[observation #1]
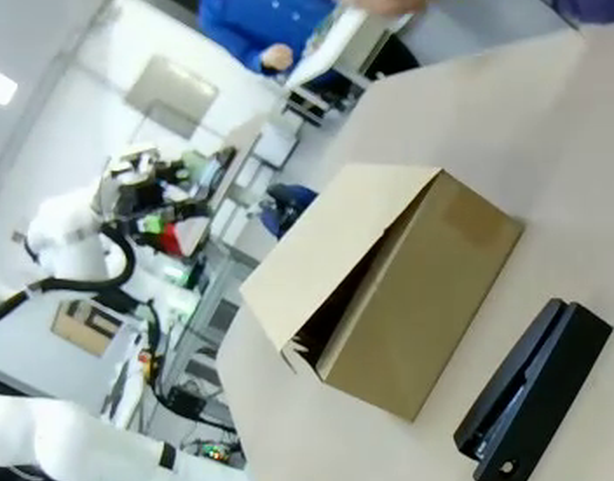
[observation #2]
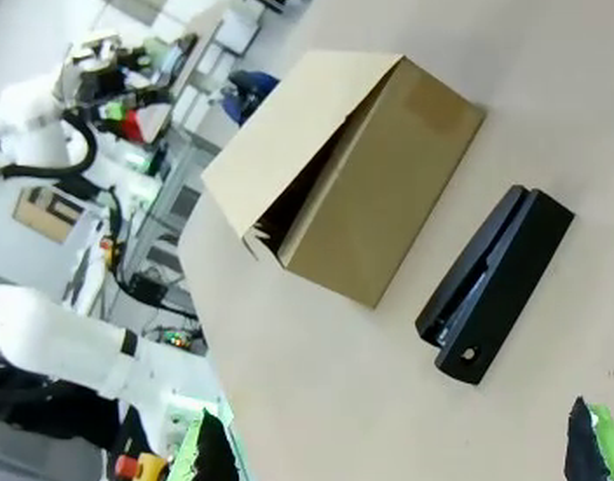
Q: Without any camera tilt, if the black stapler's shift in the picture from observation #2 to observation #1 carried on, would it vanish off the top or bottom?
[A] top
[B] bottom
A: B
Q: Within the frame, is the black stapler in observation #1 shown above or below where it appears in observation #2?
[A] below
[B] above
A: A
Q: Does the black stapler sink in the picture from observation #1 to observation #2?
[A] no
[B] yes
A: A
